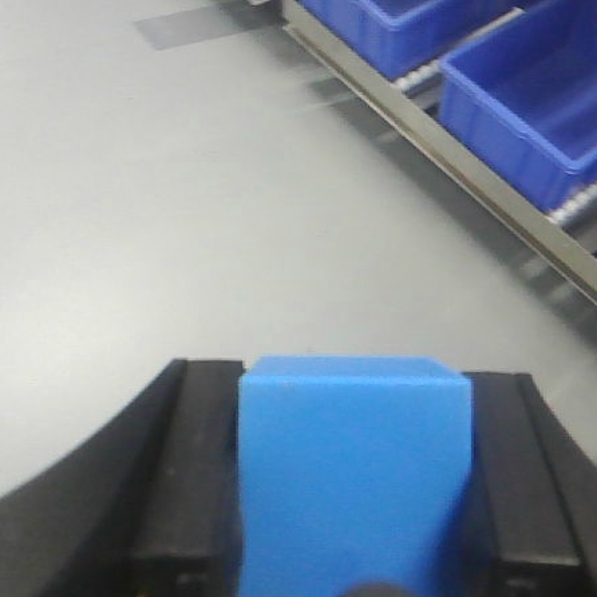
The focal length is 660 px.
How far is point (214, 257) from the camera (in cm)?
137.0
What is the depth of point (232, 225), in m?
1.416
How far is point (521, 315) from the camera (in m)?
1.487
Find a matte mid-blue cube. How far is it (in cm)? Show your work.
Pixel: (355, 502)
Endpoints: (353, 586), (358, 356)
Size in the image = √((358 - 353)² + (586 - 356)²) = 230 px
Physical size ≈ 3.8 cm
Distance = focal length × physical size / size in the image = 660 × 3.8 / 230 = 10.9 cm
